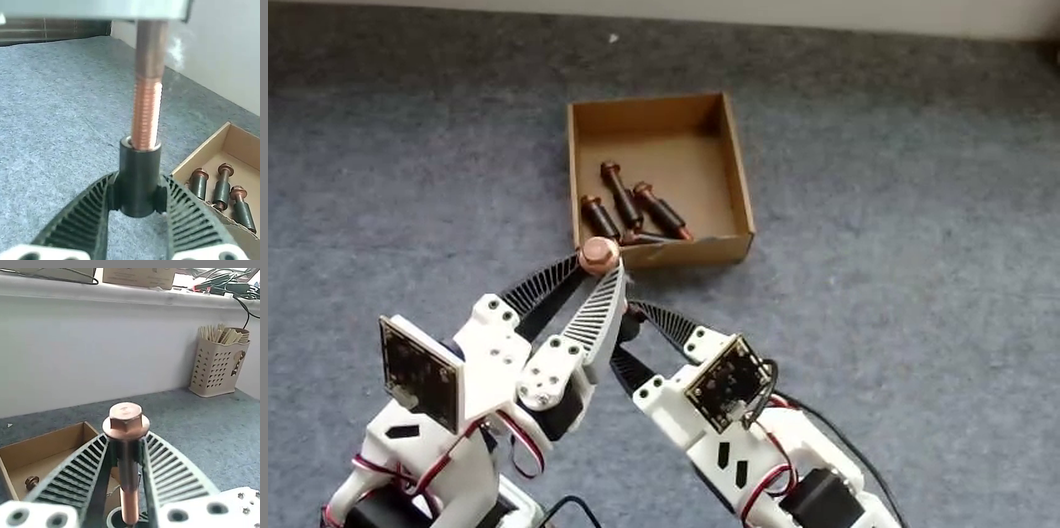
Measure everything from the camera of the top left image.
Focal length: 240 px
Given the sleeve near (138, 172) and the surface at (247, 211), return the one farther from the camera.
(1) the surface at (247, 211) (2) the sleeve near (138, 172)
(1) the surface at (247, 211)

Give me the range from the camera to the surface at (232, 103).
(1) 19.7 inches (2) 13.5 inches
(1) 19.7 inches

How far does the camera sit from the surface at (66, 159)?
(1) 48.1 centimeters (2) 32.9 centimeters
(2) 32.9 centimeters

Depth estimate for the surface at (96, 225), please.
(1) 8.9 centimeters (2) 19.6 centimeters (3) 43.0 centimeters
(1) 8.9 centimeters

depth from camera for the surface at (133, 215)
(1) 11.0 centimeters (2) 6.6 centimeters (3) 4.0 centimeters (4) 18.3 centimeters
(1) 11.0 centimeters

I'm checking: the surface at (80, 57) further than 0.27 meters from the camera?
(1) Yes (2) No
(1) Yes

